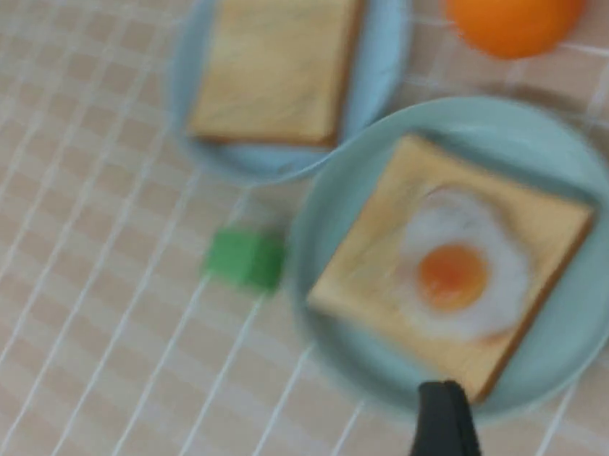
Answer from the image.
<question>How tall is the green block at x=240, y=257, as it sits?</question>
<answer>about 34 mm</answer>
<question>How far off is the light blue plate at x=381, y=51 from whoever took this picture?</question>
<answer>about 409 mm</answer>
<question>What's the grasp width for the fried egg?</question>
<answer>about 70 mm</answer>
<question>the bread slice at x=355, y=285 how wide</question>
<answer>about 112 mm</answer>
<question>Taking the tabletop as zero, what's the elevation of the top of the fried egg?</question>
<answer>about 27 mm</answer>
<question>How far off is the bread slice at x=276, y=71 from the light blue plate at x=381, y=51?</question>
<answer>about 69 mm</answer>
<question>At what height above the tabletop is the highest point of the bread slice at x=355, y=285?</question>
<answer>about 22 mm</answer>
